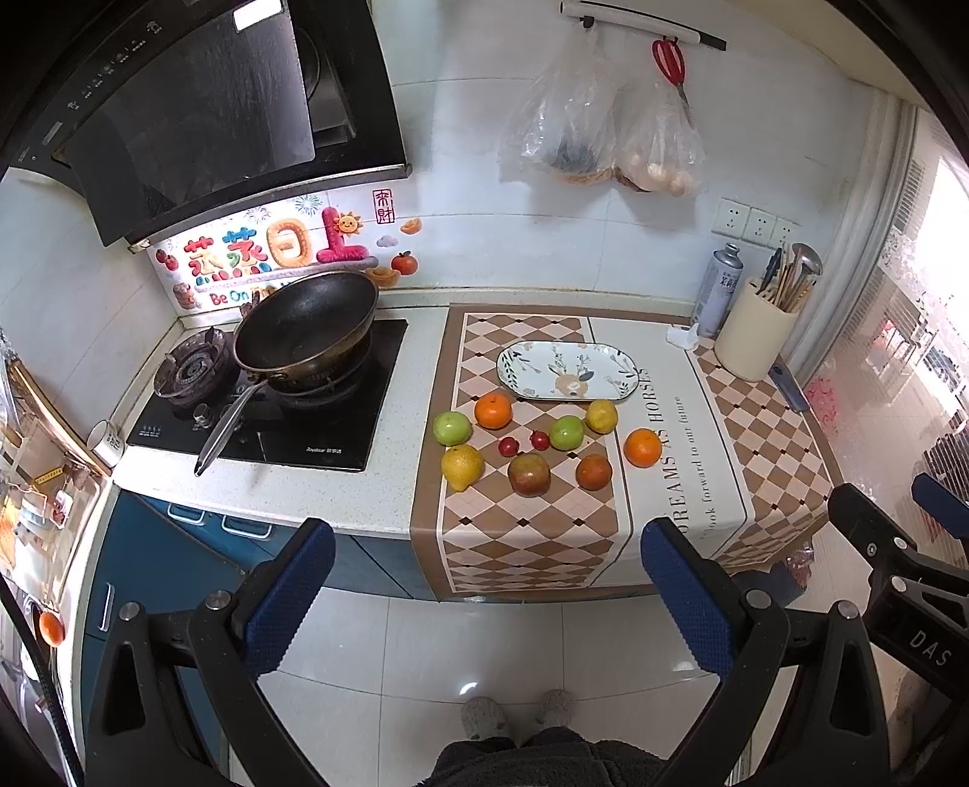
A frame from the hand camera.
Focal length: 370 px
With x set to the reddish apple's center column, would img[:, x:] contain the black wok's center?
no
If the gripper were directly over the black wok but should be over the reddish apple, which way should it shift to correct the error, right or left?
right
